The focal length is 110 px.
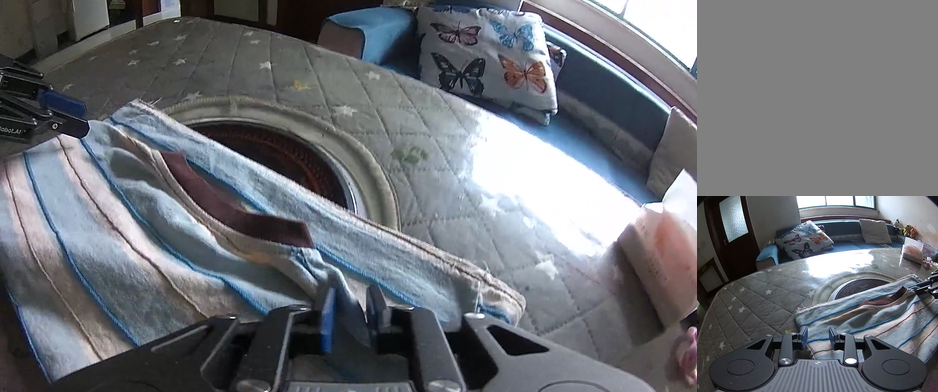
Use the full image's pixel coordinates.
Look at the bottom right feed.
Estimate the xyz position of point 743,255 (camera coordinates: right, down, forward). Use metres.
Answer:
(-1.365, -0.856, 1.590)

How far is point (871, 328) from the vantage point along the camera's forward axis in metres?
0.186

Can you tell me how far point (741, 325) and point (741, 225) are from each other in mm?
2213

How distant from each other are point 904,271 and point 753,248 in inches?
80.62

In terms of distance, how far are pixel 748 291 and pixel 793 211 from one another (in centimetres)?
167.6

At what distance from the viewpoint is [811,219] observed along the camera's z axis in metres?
1.627

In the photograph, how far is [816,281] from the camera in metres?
0.321

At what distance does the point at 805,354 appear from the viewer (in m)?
0.162

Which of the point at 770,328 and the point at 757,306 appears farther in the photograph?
the point at 757,306

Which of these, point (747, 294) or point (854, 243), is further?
point (854, 243)

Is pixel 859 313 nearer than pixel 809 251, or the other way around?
pixel 859 313

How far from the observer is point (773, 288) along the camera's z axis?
0.320 m

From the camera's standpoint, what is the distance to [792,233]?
48.47 inches

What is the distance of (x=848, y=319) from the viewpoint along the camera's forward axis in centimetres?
20.7

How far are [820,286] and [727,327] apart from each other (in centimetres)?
29.2

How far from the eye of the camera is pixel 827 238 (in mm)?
1309

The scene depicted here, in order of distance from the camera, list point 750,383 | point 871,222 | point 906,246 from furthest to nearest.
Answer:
point 871,222, point 906,246, point 750,383

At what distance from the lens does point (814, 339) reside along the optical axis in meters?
0.176

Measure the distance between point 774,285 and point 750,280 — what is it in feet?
0.499

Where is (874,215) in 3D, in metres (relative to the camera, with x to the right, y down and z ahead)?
(1.407, -2.187, 1.932)

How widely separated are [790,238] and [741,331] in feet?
4.383

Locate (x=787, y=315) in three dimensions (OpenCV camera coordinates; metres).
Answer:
(-0.069, 0.030, 0.242)

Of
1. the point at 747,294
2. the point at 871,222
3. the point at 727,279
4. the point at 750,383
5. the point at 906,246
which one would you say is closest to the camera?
the point at 750,383
